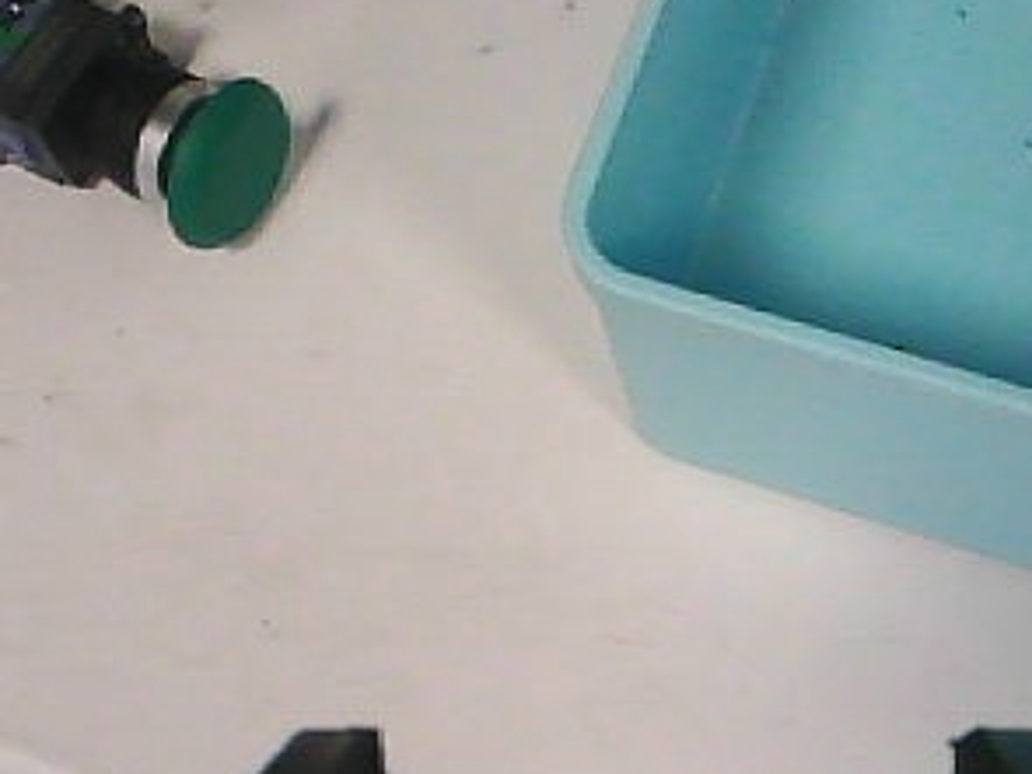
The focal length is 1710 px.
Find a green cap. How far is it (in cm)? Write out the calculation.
Location: (225, 162)
Opposite edges: (177, 232), (270, 93)
Size in the image = √((270 − 177)² + (232 − 93)²) = 167 px
Actual size ≈ 3.6 cm
Distance = focal length × actual size / size in the image = 1710 × 3.6 / 167 = 36.9 cm
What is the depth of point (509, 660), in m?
0.35
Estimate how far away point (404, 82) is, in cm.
39.4
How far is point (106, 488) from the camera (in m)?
0.36
